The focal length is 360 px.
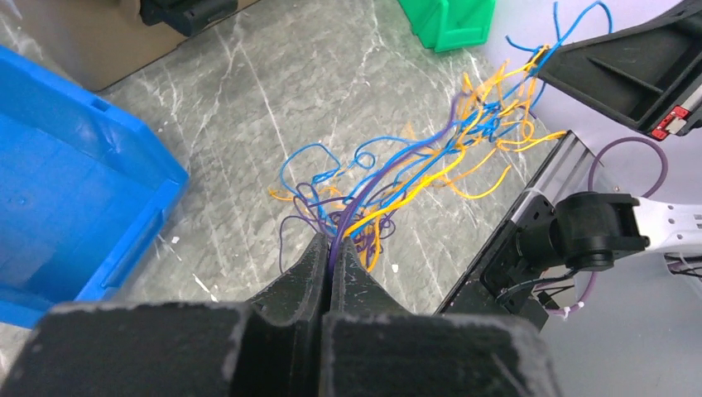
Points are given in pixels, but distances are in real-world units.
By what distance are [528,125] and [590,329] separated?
0.339 m

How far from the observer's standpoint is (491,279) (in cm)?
47.1

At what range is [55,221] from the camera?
31.6cm

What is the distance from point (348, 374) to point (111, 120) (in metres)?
0.300

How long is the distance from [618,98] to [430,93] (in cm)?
34.4

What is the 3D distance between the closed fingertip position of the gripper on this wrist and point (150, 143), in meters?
0.205

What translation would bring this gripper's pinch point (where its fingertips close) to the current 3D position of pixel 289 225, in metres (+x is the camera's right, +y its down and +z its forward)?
(-0.062, 0.010, 0.251)

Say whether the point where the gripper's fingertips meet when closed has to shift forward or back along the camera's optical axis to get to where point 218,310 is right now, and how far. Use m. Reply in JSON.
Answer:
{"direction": "back", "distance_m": 0.115}

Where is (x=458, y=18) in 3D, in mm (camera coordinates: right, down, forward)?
(192, -325, 632)

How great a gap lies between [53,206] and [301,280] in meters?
0.341

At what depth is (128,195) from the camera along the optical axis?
1.136 feet

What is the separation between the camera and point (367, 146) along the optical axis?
0.478 metres

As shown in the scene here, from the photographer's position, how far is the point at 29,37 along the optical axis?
35.7cm

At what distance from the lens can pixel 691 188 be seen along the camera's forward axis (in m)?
0.583

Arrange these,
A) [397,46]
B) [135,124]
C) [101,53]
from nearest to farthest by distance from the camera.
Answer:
[135,124] → [101,53] → [397,46]

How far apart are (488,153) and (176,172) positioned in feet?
1.481

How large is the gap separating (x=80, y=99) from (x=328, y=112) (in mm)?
276

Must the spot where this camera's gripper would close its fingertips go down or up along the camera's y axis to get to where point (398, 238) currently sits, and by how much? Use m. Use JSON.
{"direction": "down", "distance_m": 0.030}

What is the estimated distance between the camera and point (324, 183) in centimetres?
43.4

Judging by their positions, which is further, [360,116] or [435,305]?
[360,116]

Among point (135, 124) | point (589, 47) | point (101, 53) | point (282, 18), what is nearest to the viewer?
point (589, 47)

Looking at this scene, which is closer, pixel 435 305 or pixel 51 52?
pixel 51 52

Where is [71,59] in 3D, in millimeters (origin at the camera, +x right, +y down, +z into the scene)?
(-248, -126, 315)

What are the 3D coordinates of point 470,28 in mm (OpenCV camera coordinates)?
(197, -282, 580)

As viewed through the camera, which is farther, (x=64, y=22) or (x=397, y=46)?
(x=397, y=46)

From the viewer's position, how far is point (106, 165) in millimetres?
345

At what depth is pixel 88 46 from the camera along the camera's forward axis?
1.002ft
